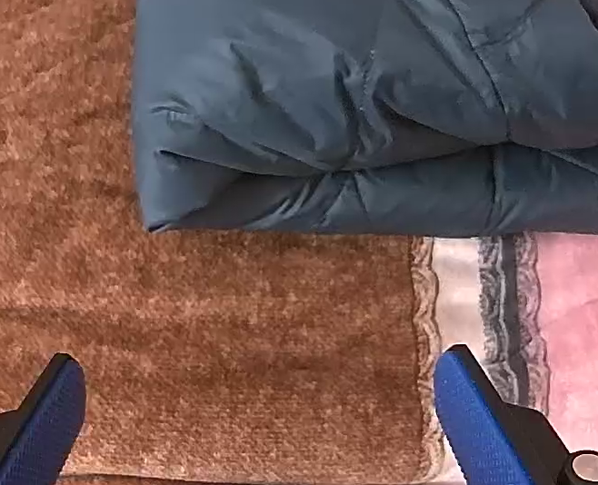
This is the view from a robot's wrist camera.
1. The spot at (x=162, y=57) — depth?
7.7 in
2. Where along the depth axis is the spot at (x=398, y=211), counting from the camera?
9.7 in
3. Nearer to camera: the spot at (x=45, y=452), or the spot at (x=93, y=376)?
the spot at (x=45, y=452)
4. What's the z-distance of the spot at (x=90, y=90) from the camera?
10.1 in
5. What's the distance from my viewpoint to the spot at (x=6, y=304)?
8.4 in
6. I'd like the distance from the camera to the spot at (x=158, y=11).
8.0 in
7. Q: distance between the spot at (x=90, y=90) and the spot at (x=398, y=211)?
6.3 in
